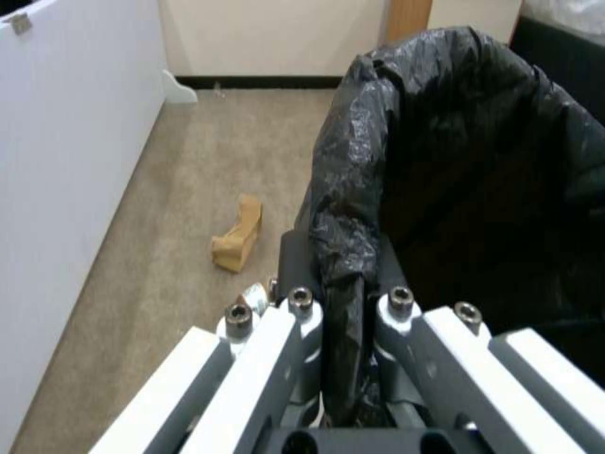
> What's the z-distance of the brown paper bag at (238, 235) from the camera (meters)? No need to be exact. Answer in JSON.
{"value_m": 0.75}
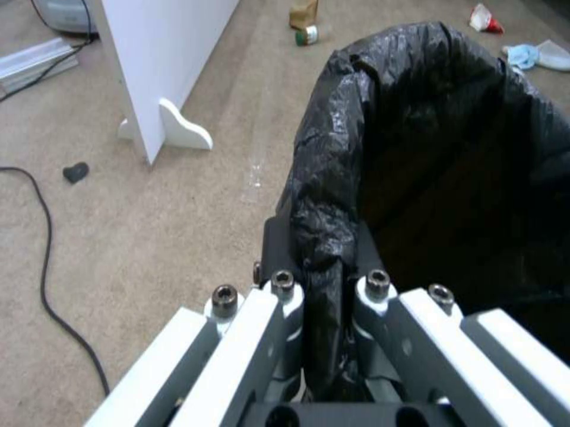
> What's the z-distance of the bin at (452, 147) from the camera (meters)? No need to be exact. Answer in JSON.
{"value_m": 0.16}
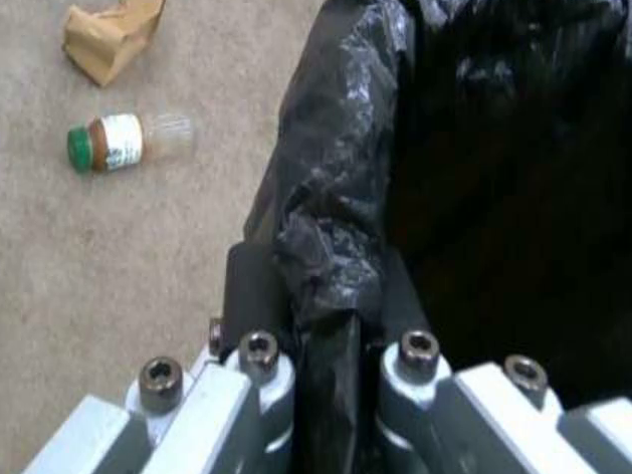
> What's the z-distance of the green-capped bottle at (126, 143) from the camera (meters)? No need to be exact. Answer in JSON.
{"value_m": 0.62}
